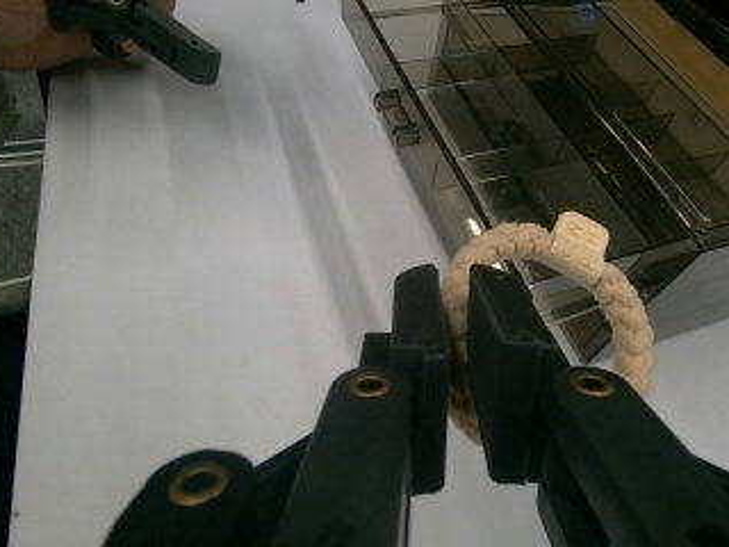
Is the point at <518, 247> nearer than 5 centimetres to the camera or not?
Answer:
No.
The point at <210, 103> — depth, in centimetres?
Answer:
About 35.4 centimetres.
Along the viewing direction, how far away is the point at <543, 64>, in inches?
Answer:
About 9.4 inches.
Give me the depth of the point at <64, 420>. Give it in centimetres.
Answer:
About 22.6 centimetres.
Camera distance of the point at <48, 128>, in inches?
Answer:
About 12.9 inches.
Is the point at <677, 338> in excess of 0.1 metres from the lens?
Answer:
Yes.
